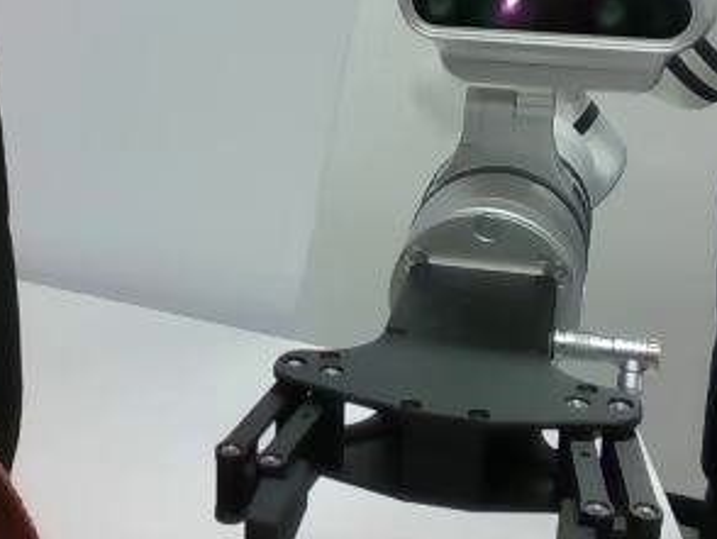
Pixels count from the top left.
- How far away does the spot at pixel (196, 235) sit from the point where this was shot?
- 0.885 meters
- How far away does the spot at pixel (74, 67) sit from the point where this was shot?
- 0.862 meters
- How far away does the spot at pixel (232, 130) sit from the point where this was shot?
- 0.869 meters
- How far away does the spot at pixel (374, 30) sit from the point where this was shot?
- 1.758 meters
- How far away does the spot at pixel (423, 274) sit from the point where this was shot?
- 0.419 meters
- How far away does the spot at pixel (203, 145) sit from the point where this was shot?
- 0.872 meters
